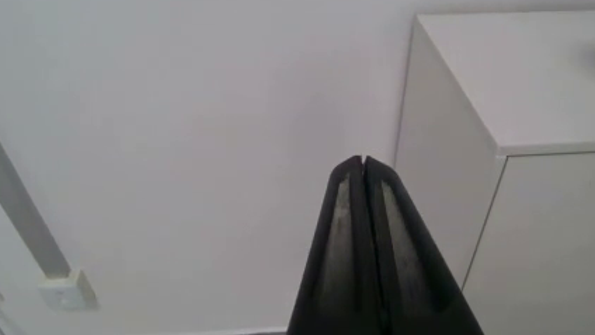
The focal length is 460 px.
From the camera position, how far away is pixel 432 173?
16.19 inches

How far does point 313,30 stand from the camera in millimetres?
459

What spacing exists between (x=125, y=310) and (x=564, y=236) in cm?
62.5

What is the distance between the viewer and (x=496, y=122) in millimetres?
289

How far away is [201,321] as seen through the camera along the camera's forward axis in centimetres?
73.8

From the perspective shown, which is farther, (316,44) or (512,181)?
(316,44)

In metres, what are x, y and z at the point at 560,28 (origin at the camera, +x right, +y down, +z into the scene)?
(0.244, -0.129, 0.414)

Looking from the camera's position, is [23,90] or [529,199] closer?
[529,199]

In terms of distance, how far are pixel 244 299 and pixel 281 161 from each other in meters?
0.274

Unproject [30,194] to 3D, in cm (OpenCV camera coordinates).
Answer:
(-31.9, 3.3, 55.7)

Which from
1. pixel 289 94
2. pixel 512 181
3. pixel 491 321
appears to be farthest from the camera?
pixel 289 94

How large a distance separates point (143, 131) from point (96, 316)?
0.362m

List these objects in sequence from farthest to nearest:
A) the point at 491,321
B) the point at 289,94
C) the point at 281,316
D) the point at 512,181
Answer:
the point at 281,316, the point at 289,94, the point at 491,321, the point at 512,181

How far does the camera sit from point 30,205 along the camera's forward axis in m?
0.561

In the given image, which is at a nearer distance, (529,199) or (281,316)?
(529,199)

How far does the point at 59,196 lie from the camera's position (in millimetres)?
562

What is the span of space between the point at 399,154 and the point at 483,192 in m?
0.241

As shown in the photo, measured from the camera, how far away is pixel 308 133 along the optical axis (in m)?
0.530

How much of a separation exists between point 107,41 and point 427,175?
33.2 cm

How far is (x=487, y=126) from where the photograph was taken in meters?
0.287

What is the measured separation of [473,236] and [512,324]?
147 millimetres

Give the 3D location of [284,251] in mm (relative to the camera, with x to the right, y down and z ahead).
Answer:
(-20, 121, 648)

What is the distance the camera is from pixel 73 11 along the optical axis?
43.5 centimetres
